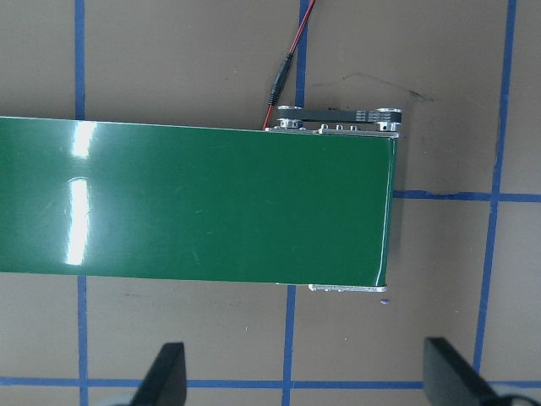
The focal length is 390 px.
Operator: How far is the green conveyor at (194, 207) located from pixel (209, 222), in centimetres? Leave out the unit.
Robot: 2.0
Operator: Does the camera see pixel (416, 52) from a shorter distance than the green conveyor at (194, 207)?
Robot: no
Operator: What distance separates pixel (244, 260) from the camera, in centimetres? Leave out the unit.
Robot: 38.7
Operator: What distance separates pixel (360, 227) from the camera, in centimetres? Leave out the unit.
Robot: 39.1
Operator: depth check: pixel (209, 222) beyond pixel (336, 338)?
Robot: no
Operator: i need the depth for pixel (183, 57)
[centimetres] Leave out the unit.
Robot: 42.9
Operator: Need depth of pixel (166, 237) from the camera. [centimetres] Leave out the unit.
Robot: 38.2
